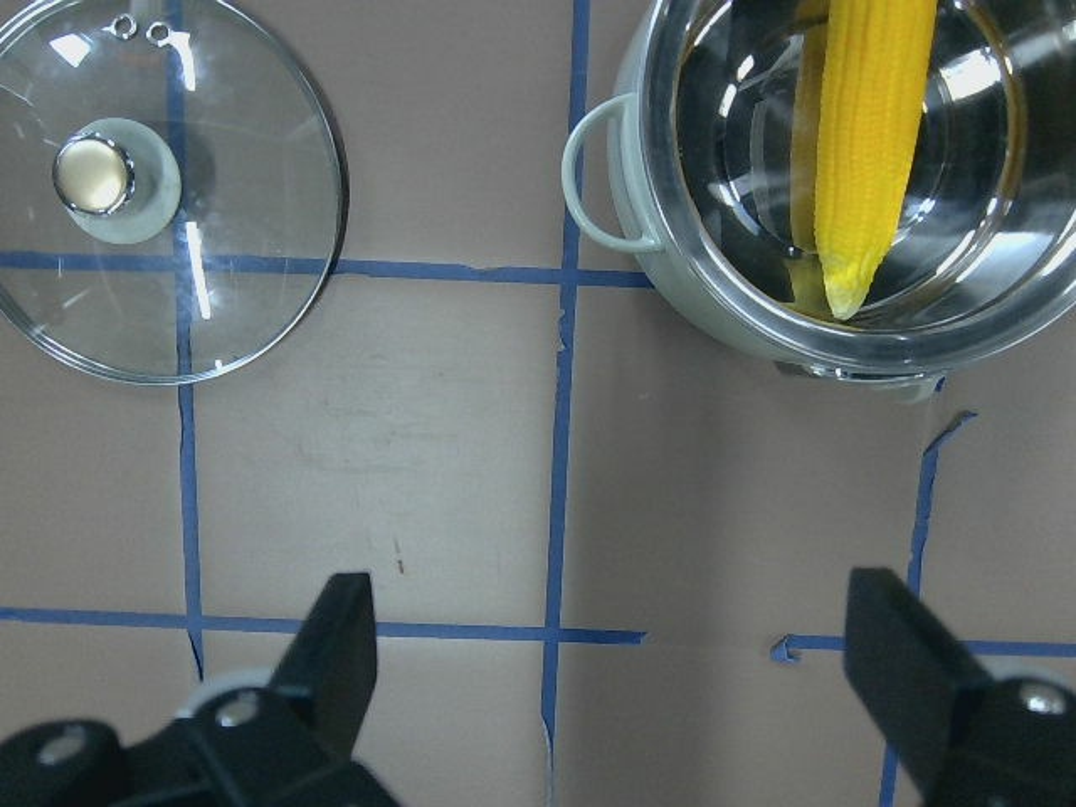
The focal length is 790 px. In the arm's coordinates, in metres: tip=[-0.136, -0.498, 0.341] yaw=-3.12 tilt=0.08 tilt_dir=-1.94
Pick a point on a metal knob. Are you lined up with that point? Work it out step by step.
Metal knob: pixel (91, 168)
Where the gripper would land: (565, 391)
Offset right in the image ≈ -0.247 m
Offset up in the image ≈ 0.130 m
Image right, in the arm's axes = (cos(yaw), sin(yaw)) = (cos(-3.12), sin(-3.12)) = (-1.000, -0.022)
Image up, in the arm's axes = (-sin(yaw), cos(yaw)) = (0.022, -1.000)
Move = offset right · image right + offset up · image up = -0.247 · (-1.000, -0.022) + 0.130 · (0.022, -1.000) = (0.250, -0.125) m
Goal = tip + move = (-0.136, -0.498) + (0.250, -0.125) = (0.114, -0.623) m
Length of the move = √(0.250² + (-0.125)²) = 0.280 m
Lined up (within 0.02 m)? 0.280 ≥ 0.02, so no
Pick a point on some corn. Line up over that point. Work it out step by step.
Corn: pixel (880, 41)
Where the gripper would land: (565, 391)
Offset right in the image ≈ 0.152 m
Offset up in the image ≈ 0.180 m
Image right, in the arm's axes = (cos(yaw), sin(yaw)) = (cos(-3.12), sin(-3.12)) = (-1.000, -0.022)
Image up, in the arm's axes = (-sin(yaw), cos(yaw)) = (0.022, -1.000)
Move = offset right · image right + offset up · image up = 0.152 · (-1.000, -0.022) + 0.180 · (0.022, -1.000) = (-0.148, -0.183) m
Goal = tip + move = (-0.136, -0.498) + (-0.148, -0.183) = (-0.284, -0.681) m
Length of the move = √((-0.148)² + (-0.183)²) = 0.235 m
Lined up before the move (within 0.02 m)? 0.235 ≥ 0.02, so no
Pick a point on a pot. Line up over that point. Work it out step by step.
Pot: pixel (977, 276)
Where the gripper would land: (565, 391)
Offset right in the image ≈ 0.209 m
Offset up in the image ≈ 0.066 m
Image right, in the arm's axes = (cos(yaw), sin(yaw)) = (cos(-3.12), sin(-3.12)) = (-1.000, -0.022)
Image up, in the arm's axes = (-sin(yaw), cos(yaw)) = (0.022, -1.000)
Move = offset right · image right + offset up · image up = 0.209 · (-1.000, -0.022) + 0.066 · (0.022, -1.000) = (-0.208, -0.071) m
Goal = tip + move = (-0.136, -0.498) + (-0.208, -0.071) = (-0.344, -0.569) m
Length of the move = √((-0.208)² + (-0.071)²) = 0.220 m
Lined up before the move (within 0.02 m)? 0.220 ≥ 0.02, so no
